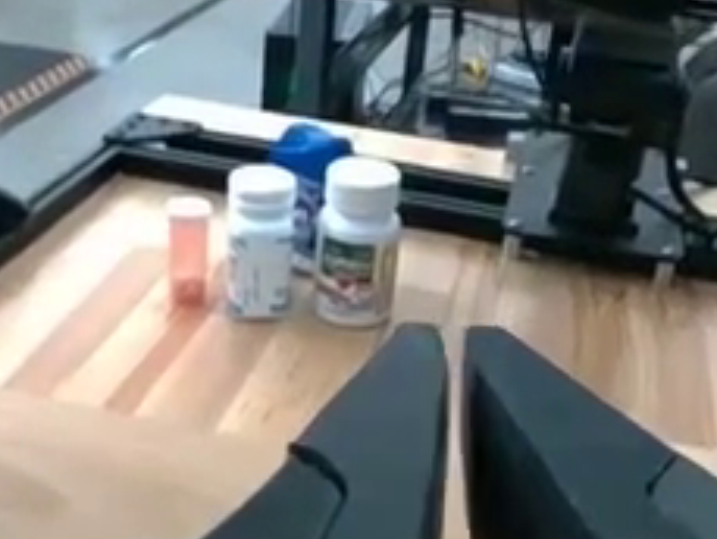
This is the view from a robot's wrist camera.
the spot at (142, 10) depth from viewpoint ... 4031 millimetres
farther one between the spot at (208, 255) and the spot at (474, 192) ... the spot at (474, 192)
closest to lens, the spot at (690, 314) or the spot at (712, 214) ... the spot at (690, 314)
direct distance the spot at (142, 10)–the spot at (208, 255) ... 3653 millimetres
